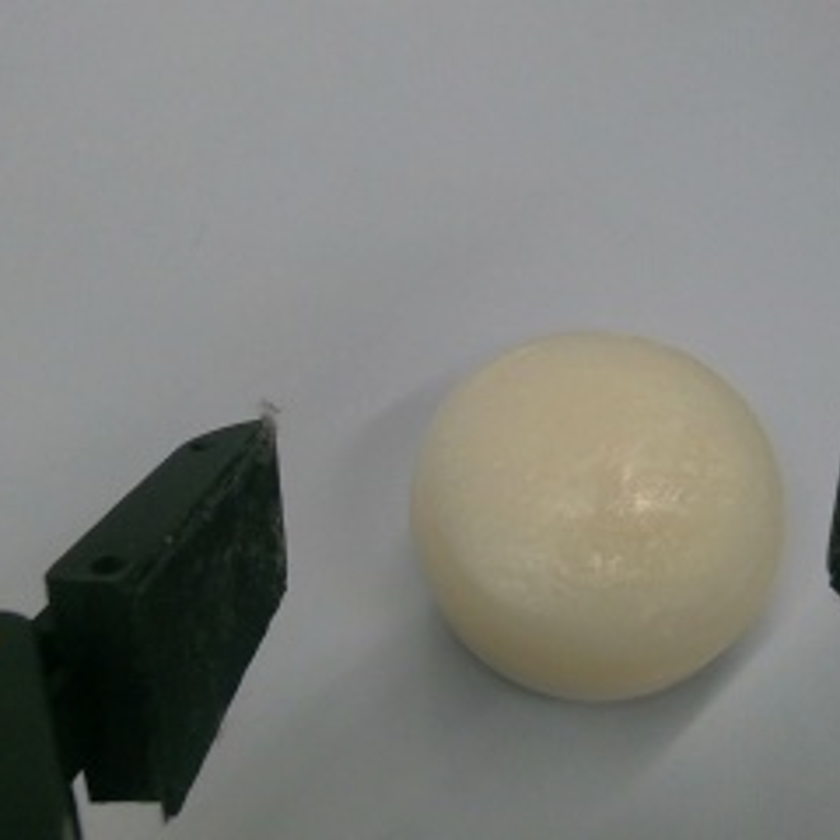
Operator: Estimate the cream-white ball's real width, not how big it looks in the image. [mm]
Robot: 63 mm
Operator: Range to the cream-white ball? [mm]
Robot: 129 mm
